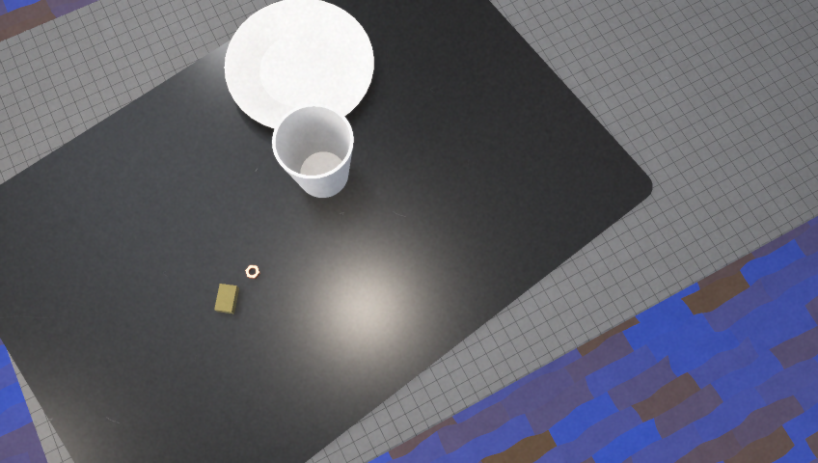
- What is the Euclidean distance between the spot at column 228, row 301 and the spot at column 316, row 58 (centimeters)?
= 29.9
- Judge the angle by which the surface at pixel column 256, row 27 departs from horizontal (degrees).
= 22
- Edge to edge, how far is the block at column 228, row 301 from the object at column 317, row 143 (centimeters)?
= 12.4
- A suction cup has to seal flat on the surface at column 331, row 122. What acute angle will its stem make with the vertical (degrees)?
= 82
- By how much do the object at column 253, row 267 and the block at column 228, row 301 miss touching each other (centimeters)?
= 1.4
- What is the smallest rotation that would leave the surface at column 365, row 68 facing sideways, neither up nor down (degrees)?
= 68
